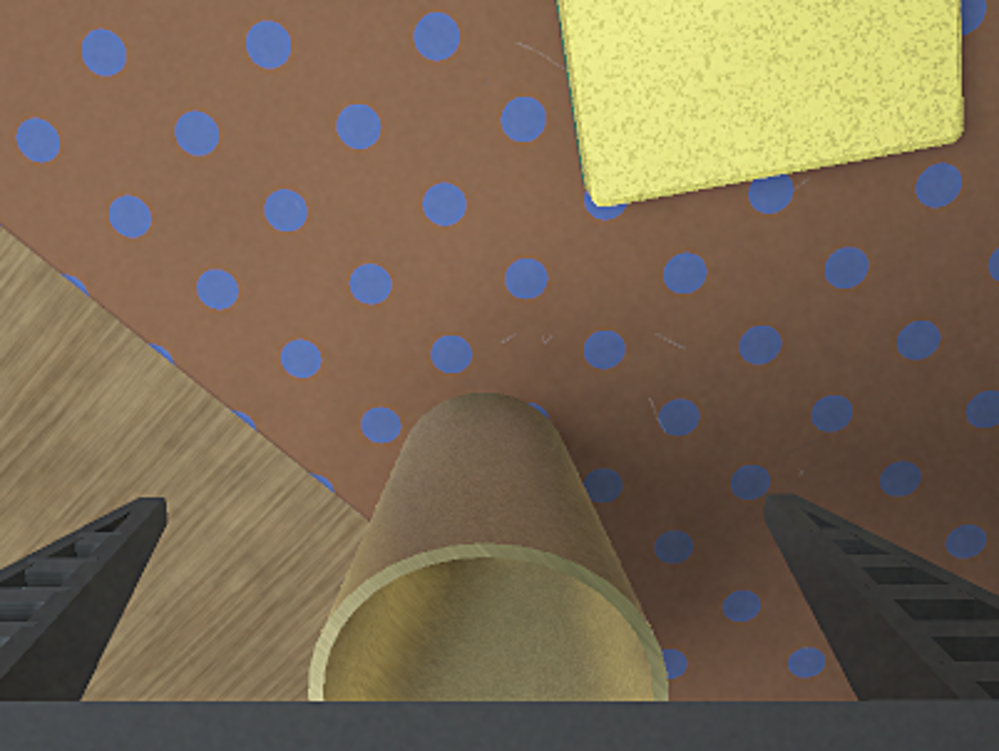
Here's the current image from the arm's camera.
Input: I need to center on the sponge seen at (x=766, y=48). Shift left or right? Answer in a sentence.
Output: Horizontally, the sponge seen at (x=766, y=48) is offset from the gripper to the right.
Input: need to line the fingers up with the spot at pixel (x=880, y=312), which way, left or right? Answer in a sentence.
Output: From the hand's current position, the spot at pixel (x=880, y=312) is to the right.
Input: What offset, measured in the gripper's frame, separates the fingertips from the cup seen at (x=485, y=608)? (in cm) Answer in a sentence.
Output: My fingers reach the cup seen at (x=485, y=608) once I move 1 cm right, 8 cm down and 10 cm forward.
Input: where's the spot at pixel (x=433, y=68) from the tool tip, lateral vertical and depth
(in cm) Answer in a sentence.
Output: For the jaws to reach the spot at pixel (x=433, y=68), they need to travel 1 cm left, 6 cm up and 12 cm forward.
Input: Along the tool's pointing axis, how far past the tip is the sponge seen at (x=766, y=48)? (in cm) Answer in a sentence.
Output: Moving straight along its axis, the tool tip reaches the level of the sponge seen at (x=766, y=48) after 10 cm.
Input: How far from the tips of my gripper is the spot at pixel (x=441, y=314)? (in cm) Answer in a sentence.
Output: Distance from the claw tips to the spot at pixel (x=441, y=314) is estimated at 13 cm.
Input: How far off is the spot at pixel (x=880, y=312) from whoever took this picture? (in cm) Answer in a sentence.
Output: The spot at pixel (x=880, y=312) is at a depth of 25 cm.
